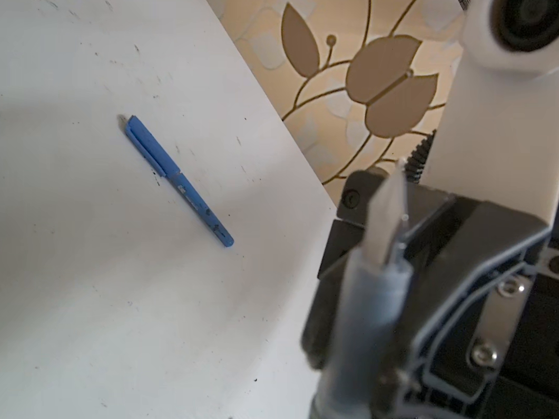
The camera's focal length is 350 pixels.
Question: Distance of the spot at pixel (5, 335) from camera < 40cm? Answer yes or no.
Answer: Yes.

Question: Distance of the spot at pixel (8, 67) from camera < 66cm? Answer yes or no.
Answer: Yes.

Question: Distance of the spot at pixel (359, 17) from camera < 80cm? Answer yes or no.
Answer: Yes.

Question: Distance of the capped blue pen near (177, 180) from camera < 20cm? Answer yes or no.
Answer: No.

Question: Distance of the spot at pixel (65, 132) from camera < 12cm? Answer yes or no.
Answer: No.

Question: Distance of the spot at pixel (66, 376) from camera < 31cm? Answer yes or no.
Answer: Yes.

